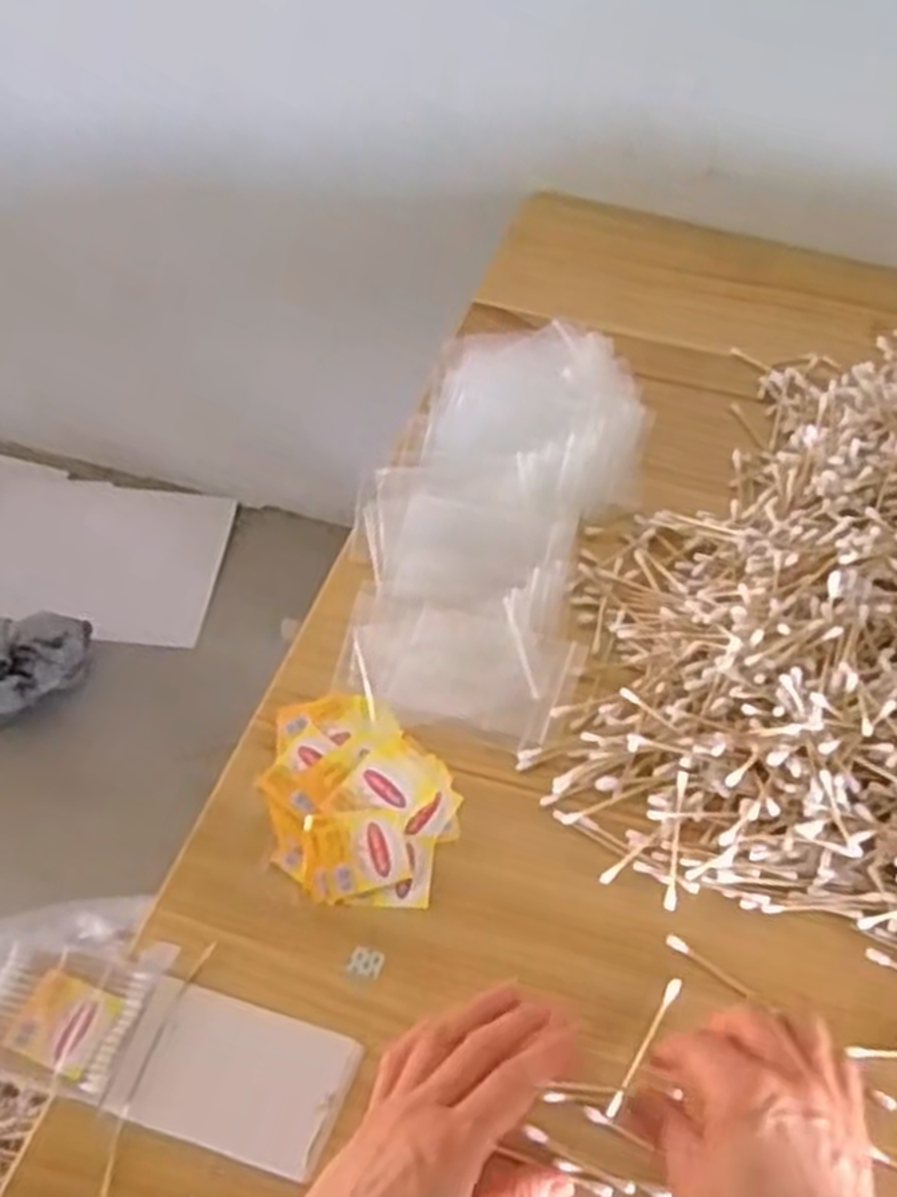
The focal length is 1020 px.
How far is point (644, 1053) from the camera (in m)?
0.51
